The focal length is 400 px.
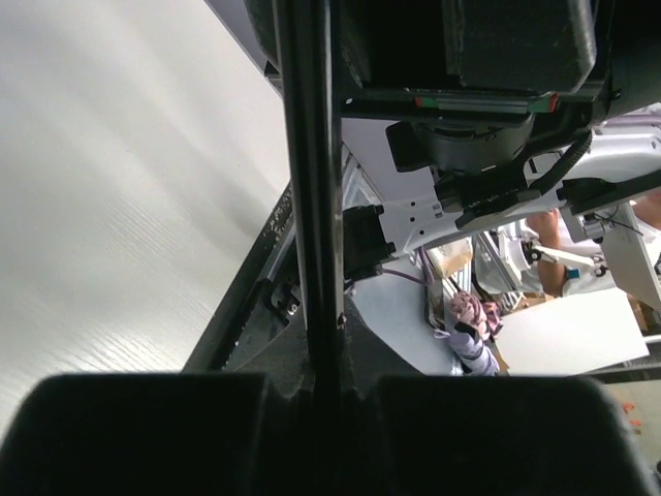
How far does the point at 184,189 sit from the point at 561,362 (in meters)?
3.951

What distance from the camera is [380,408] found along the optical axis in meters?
0.033

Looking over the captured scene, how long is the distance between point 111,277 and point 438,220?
0.343m

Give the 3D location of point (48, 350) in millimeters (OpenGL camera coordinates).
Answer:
(-224, -78, -313)

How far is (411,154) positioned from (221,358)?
31.5 cm

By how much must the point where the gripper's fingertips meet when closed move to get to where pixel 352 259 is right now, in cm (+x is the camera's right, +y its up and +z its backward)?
(2.5, 0.7, -34.7)

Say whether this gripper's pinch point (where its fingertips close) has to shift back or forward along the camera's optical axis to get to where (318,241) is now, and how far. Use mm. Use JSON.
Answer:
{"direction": "back", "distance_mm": 78}

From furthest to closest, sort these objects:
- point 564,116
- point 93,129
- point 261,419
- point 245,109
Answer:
point 245,109 → point 93,129 → point 564,116 → point 261,419

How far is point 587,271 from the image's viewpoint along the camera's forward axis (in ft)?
4.458

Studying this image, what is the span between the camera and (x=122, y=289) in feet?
1.223

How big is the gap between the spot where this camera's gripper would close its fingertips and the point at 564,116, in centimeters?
15.5

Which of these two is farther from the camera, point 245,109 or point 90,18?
point 245,109

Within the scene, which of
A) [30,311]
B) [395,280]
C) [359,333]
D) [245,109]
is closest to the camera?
[359,333]

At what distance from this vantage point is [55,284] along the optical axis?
1.082 feet

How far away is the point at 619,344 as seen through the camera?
337.4 cm

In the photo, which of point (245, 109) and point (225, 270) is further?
point (245, 109)

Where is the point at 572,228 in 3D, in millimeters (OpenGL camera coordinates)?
(547, 51, -918)

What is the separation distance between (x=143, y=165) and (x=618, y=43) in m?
0.417

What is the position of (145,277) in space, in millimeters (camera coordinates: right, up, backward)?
(-186, -26, -395)

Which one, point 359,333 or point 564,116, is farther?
point 564,116

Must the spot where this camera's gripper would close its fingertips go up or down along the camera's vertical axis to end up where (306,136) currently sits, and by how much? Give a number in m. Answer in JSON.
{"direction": "up", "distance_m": 0.035}

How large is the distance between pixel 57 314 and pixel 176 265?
0.401 feet

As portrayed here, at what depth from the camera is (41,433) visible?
3.1 centimetres

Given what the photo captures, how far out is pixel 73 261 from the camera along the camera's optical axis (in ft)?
1.137

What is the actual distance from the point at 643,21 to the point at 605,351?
4.062m

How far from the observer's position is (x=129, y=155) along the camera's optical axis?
1.374ft

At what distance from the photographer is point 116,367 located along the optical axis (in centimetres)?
35.0
